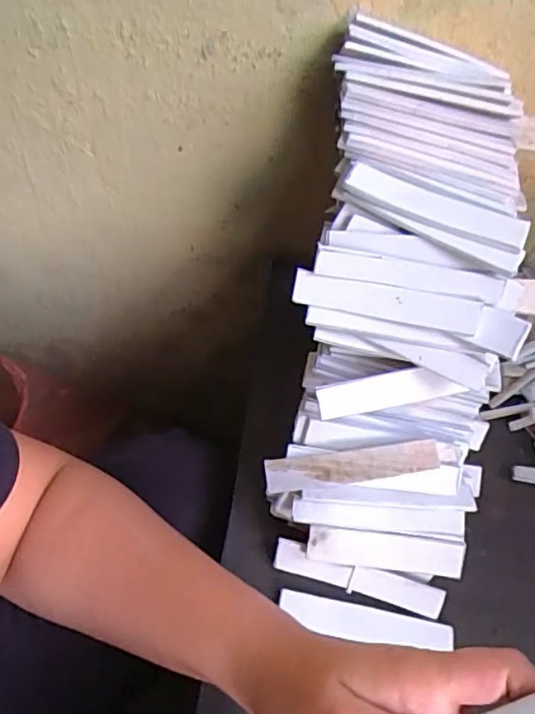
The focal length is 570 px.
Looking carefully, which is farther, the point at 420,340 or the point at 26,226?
the point at 26,226

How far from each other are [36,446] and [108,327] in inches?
12.18

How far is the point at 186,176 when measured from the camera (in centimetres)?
48.3

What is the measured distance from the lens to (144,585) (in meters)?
0.299

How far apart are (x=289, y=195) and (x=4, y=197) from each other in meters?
0.265

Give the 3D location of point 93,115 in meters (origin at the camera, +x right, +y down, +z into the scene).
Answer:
(-0.135, -0.188, 0.446)

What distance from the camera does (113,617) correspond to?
1.000ft

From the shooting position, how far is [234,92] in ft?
1.350

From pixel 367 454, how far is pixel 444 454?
4.9 cm

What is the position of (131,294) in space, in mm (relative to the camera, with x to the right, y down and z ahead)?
(-147, -67, 619)

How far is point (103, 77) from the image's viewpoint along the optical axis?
0.419 m

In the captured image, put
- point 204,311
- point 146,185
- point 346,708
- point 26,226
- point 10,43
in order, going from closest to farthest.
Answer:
point 346,708, point 10,43, point 146,185, point 26,226, point 204,311

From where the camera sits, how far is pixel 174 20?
37.8 cm

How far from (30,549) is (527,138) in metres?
0.382

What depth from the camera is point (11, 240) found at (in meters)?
0.574

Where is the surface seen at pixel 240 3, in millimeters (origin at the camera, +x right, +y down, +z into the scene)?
(-17, -222, 361)

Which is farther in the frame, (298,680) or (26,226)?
(26,226)

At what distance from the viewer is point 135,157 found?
473mm

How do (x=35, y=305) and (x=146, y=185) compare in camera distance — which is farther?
(x=35, y=305)

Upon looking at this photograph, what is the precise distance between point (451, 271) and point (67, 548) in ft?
0.869

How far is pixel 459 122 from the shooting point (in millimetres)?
338

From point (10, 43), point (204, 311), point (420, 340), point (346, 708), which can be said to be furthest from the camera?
point (204, 311)

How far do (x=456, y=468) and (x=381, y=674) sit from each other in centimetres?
16.2
